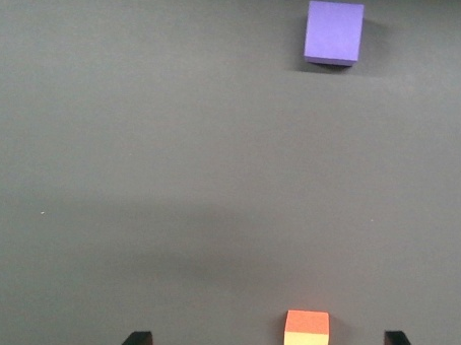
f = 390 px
hey which is further back, the purple block at (335, 22) or the orange block at (308, 327) Answer: the orange block
From this photo, how wide is the purple block at (335, 22)? Answer: 6.1 centimeters
How far are the orange block at (308, 327) and the purple block at (335, 22) from each other? Answer: 39.3 centimeters
